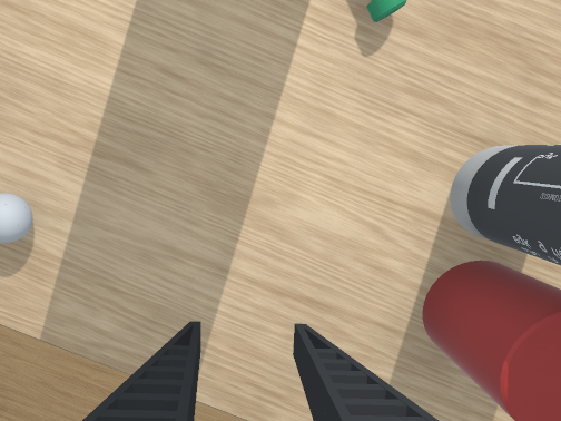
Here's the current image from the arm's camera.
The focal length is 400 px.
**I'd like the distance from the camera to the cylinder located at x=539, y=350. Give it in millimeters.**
Approx. 167 millimeters

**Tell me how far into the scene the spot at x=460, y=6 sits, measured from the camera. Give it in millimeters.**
Approx. 209 millimeters

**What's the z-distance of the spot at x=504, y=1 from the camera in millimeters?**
Approx. 212 millimeters

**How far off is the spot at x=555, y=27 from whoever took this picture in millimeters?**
Approx. 217 millimeters

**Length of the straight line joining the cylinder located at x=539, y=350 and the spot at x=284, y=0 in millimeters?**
Approx. 184 millimeters

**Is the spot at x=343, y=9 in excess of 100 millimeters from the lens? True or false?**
True

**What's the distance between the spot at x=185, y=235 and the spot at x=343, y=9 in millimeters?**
Approx. 136 millimeters

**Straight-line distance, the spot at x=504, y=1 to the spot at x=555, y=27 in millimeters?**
Approx. 28 millimeters

